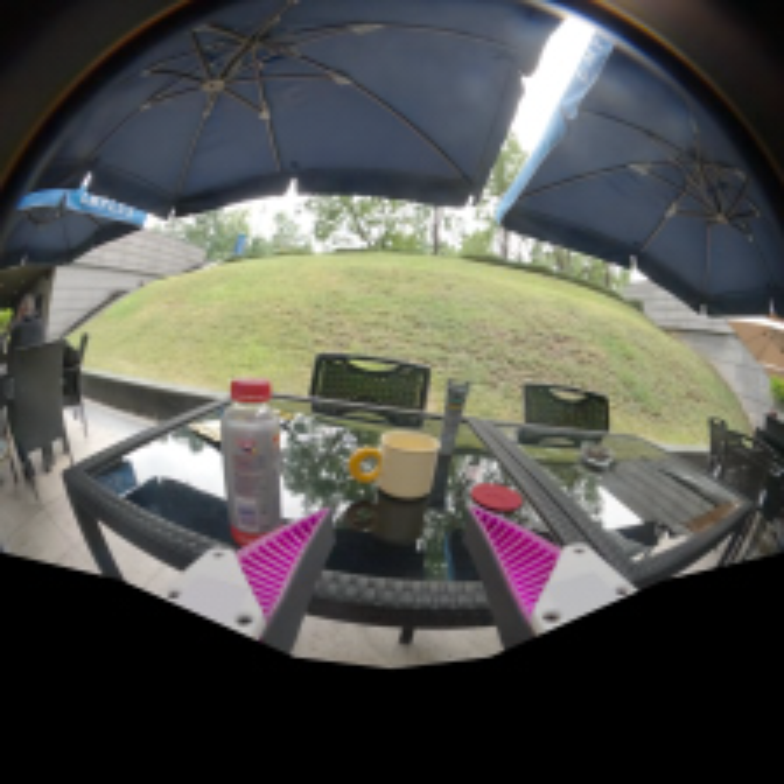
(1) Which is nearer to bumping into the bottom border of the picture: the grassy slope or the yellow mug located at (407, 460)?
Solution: The yellow mug.
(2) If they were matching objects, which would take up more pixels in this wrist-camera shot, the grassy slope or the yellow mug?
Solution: The yellow mug.
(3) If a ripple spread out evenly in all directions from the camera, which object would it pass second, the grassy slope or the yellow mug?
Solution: The grassy slope.
